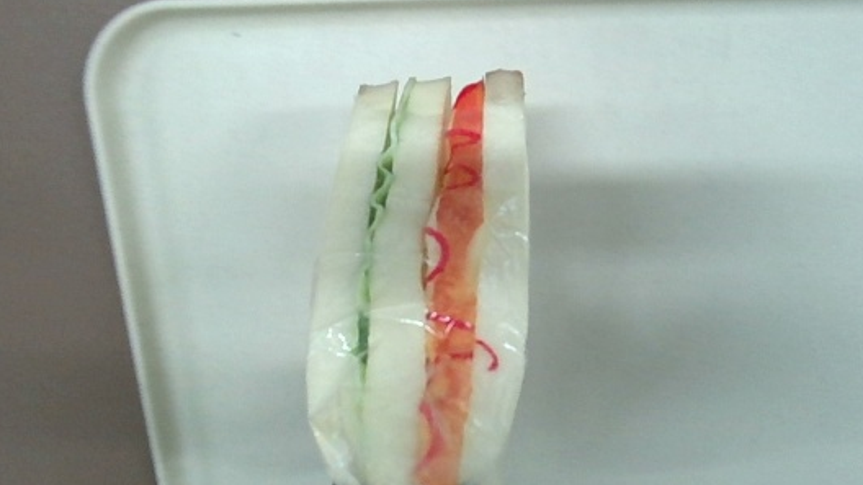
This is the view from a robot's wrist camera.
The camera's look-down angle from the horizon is 76°.
